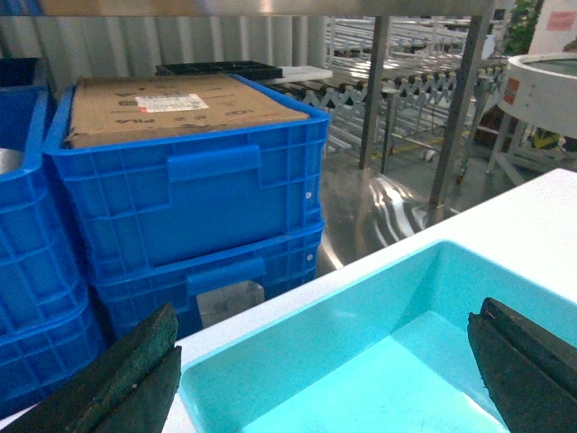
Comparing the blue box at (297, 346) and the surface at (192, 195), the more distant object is the surface at (192, 195).
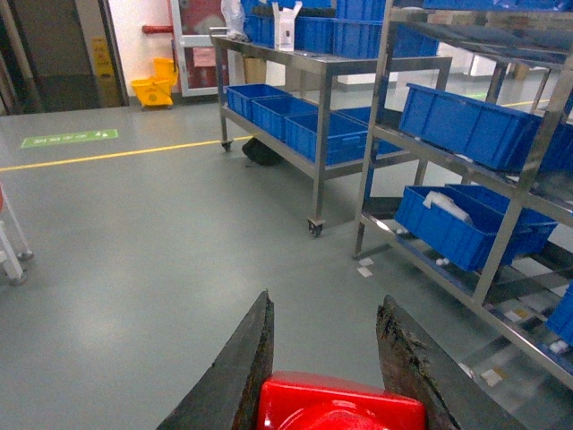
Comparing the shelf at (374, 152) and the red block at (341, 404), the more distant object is the shelf.
